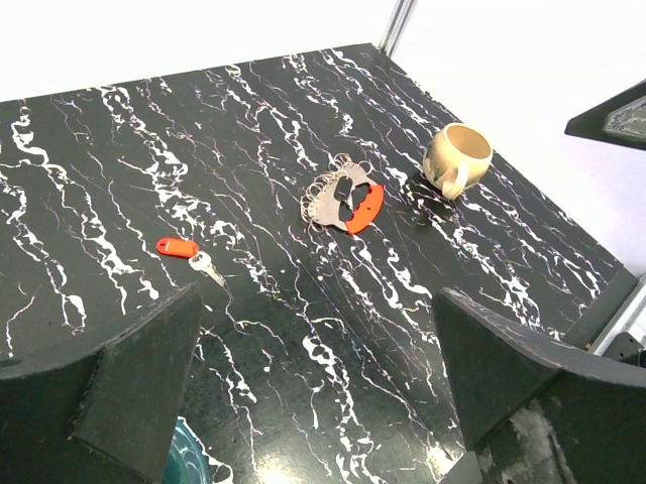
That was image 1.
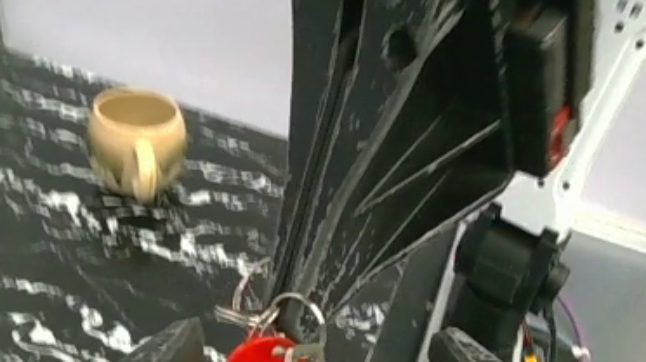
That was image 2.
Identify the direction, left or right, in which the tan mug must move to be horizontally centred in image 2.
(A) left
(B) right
(B)
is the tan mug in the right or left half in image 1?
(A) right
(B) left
(A)
